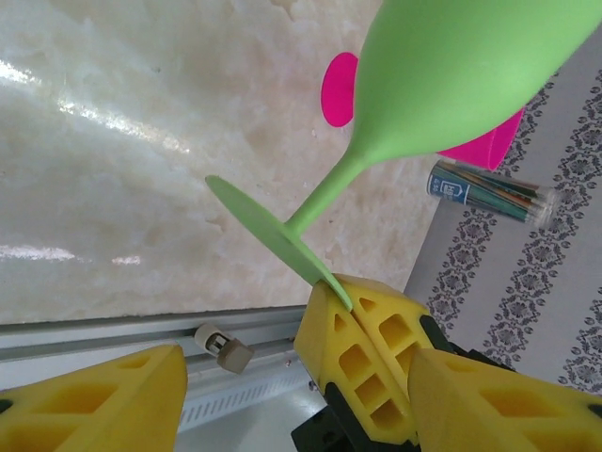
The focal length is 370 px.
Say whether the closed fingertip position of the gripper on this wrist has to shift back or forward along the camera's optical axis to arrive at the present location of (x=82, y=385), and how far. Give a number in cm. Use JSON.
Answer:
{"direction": "back", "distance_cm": 2.3}

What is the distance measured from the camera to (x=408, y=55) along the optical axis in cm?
13.5

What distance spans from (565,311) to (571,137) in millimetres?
336

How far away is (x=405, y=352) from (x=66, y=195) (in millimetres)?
207

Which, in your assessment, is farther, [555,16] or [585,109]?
[585,109]

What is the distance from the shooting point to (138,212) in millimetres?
259

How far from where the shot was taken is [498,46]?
0.406ft

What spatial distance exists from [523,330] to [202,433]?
0.63 m

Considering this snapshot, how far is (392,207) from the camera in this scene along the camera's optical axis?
1.954 feet

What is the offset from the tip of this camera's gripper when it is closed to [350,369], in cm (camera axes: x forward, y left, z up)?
(4.5, -2.0, -1.9)

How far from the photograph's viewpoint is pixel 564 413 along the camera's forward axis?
6.1 cm

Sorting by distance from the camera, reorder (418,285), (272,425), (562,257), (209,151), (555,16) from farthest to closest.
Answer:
(418,285) > (562,257) > (272,425) > (209,151) > (555,16)

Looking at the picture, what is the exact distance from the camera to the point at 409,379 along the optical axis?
0.09m

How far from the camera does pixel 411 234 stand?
2.322ft

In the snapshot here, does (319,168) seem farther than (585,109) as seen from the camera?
No

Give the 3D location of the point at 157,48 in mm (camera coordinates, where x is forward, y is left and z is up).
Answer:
(231, 86, 114)

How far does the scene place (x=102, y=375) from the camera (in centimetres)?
7.4

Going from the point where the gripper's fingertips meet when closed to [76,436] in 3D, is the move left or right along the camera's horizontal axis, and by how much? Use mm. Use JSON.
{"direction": "left", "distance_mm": 33}

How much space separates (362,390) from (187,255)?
0.21 meters

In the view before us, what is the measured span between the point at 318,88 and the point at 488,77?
252 millimetres

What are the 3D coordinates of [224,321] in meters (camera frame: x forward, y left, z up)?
(0.369, 0.070, -0.092)

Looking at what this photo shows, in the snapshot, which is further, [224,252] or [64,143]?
[224,252]

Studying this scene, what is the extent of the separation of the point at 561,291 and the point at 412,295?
0.28 meters

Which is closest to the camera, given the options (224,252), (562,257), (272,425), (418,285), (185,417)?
(224,252)

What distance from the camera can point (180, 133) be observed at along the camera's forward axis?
26.4 centimetres

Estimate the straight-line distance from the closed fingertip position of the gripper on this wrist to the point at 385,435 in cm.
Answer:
6.4

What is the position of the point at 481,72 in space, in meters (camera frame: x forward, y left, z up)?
(0.127, -0.065, 0.054)
